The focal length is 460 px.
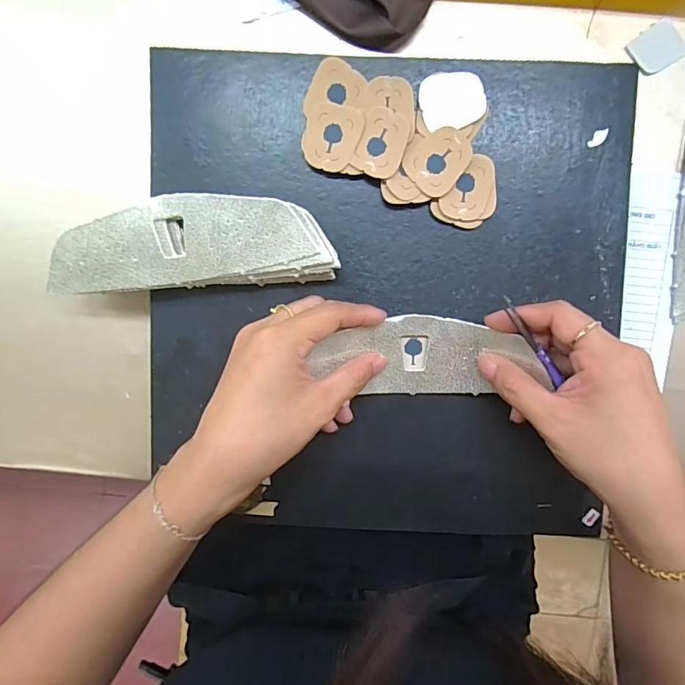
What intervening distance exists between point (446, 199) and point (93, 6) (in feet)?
0.846

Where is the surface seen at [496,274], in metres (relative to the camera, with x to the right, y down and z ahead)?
(0.099, -0.043, 0.297)

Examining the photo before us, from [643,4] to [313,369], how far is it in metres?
0.314

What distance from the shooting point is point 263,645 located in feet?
0.760

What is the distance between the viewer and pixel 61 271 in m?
0.283

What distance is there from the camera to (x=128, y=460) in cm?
33.7

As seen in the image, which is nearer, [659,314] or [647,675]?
[647,675]

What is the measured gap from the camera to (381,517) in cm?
32.0

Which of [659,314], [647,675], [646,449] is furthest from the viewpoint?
[659,314]

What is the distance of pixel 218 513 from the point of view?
24.3 centimetres

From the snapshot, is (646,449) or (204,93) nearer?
(646,449)

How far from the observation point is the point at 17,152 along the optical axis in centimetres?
31.2

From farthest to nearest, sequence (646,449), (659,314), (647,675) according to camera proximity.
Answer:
(659,314), (647,675), (646,449)

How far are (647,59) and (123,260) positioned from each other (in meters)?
0.354

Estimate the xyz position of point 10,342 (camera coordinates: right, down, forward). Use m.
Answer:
(-0.234, 0.000, 0.328)

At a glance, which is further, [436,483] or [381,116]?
[436,483]

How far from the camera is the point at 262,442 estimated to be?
9.31 inches

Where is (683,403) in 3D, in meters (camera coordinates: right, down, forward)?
(0.244, 0.043, 0.332)

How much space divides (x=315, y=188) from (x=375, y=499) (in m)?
0.211

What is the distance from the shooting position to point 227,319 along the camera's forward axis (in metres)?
0.306

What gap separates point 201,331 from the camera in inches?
12.07

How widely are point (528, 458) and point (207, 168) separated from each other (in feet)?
0.925

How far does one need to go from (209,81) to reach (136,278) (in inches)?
5.13
